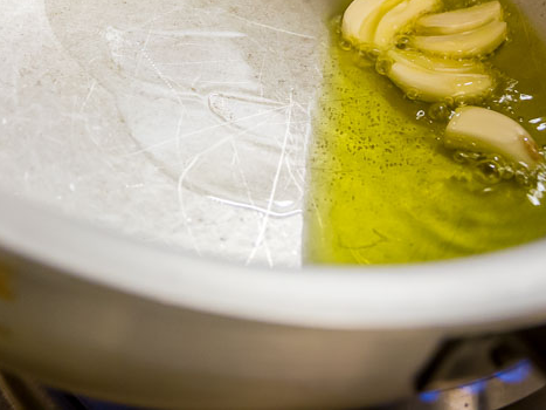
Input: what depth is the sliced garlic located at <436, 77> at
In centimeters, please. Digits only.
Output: 37.6
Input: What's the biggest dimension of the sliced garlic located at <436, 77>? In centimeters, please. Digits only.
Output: 2.4
